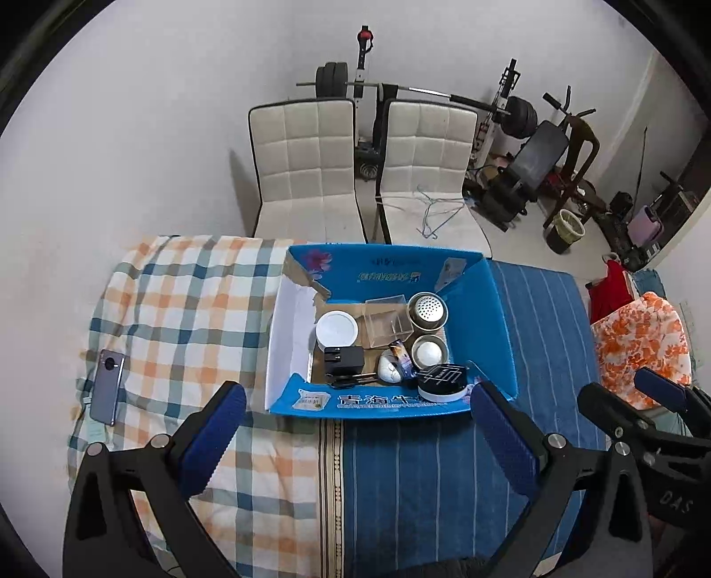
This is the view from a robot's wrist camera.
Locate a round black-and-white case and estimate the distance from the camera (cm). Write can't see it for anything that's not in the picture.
<442, 383>, 34.3 centimeters
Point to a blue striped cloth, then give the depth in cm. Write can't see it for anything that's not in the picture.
<542, 320>, 50.0 centimeters
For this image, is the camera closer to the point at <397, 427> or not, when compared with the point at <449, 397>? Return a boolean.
false
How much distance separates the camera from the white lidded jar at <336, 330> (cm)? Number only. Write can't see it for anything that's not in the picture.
42.6
